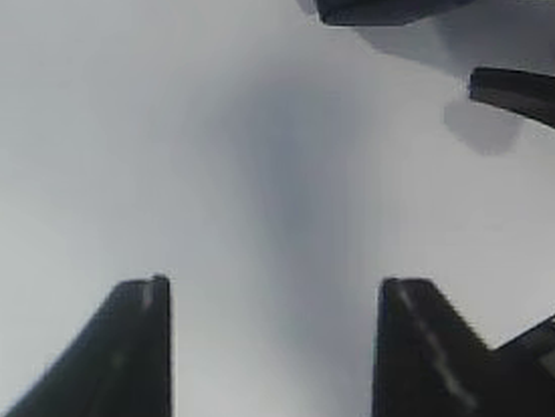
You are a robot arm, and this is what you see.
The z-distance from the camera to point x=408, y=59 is 38.6 cm.
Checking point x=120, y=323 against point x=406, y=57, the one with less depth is point x=120, y=323.
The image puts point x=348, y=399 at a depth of 38.9 cm.
